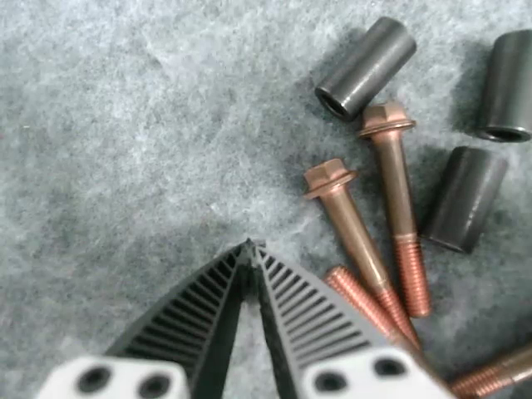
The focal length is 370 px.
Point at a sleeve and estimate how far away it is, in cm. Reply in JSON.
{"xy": [465, 200], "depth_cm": 12.1}
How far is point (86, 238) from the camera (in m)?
0.14
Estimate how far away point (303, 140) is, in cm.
13.9
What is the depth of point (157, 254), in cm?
14.2
